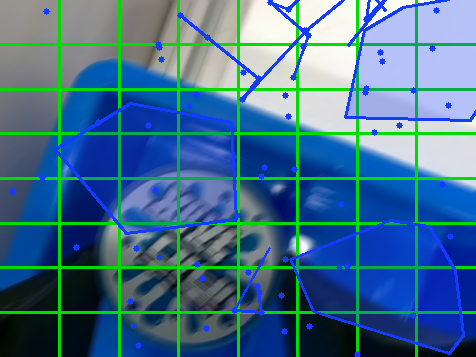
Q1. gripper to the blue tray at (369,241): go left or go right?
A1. Right.

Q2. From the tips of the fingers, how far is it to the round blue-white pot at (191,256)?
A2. Roughly 2.3 centimetres.

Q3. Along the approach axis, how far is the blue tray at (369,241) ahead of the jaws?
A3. Roughly 4.0 centimetres.

